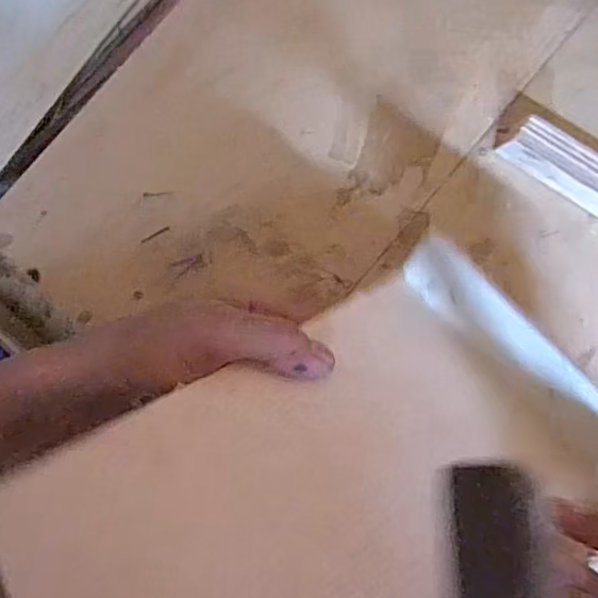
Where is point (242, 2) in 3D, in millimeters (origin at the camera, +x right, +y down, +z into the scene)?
(-39, -203, 399)

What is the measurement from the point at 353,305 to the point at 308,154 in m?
0.149

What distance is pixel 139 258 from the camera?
1.269 feet

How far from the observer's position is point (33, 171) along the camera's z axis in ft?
1.231

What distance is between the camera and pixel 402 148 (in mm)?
406

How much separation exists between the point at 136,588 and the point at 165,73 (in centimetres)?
31.5

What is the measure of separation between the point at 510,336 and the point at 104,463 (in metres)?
0.182

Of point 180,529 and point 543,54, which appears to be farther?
point 543,54

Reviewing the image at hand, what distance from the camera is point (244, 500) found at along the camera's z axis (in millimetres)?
213

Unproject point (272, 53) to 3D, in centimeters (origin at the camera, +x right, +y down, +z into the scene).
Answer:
(-1.8, -16.6, 39.9)

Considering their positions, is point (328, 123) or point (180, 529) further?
point (328, 123)

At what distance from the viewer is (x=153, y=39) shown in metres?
0.390

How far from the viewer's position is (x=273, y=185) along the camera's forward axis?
39.7cm

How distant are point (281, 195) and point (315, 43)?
0.351ft

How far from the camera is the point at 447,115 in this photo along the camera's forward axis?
0.409m

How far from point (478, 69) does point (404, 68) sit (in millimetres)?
49

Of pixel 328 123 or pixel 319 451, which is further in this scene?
pixel 328 123

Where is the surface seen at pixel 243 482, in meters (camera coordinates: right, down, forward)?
(-0.020, 0.064, 0.216)

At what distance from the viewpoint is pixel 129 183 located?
0.385 m

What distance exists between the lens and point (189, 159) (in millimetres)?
390

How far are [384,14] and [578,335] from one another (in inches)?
9.73

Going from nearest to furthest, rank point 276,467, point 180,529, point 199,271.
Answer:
point 180,529, point 276,467, point 199,271

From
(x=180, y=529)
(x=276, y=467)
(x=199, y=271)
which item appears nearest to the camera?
(x=180, y=529)
